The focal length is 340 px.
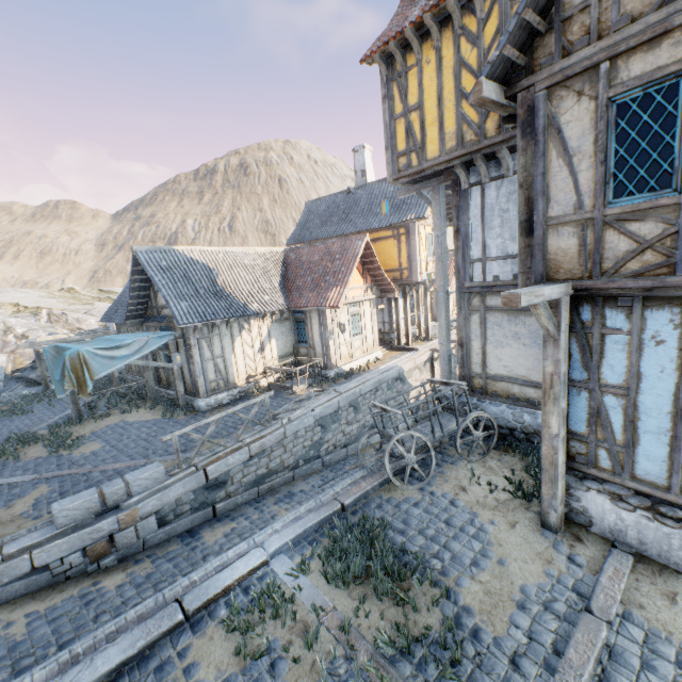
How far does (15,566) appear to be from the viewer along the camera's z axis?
6.30 meters

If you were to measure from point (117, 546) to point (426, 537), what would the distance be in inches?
257

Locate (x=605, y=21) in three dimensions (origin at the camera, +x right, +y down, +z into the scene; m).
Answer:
(3.33, -4.02, 4.29)

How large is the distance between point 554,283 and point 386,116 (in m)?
6.89

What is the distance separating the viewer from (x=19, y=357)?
20.1m

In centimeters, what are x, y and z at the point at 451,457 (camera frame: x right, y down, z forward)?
(267, 282, 824)

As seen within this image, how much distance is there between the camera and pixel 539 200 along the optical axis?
17.1 feet

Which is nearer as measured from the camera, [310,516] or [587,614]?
[587,614]

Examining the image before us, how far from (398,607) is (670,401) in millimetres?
4639

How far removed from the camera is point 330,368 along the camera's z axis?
52.0 feet

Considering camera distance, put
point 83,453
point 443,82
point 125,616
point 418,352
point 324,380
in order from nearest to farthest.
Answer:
1. point 125,616
2. point 443,82
3. point 83,453
4. point 324,380
5. point 418,352

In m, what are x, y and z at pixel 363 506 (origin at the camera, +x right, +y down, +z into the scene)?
(0.46, 3.30, 6.80)

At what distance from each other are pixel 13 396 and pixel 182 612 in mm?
18922

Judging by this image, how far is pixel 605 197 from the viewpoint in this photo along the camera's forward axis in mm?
4594

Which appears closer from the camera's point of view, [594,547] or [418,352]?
[594,547]

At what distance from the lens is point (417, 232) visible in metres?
17.7

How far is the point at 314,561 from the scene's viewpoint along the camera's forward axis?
18.4 ft

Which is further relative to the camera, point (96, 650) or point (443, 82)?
point (443, 82)

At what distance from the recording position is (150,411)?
13.6m

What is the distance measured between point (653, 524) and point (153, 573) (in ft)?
29.2

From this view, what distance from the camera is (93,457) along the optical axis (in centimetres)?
1011

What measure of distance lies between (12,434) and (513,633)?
1575cm

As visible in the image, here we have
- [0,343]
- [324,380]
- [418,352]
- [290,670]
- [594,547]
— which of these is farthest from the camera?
[0,343]
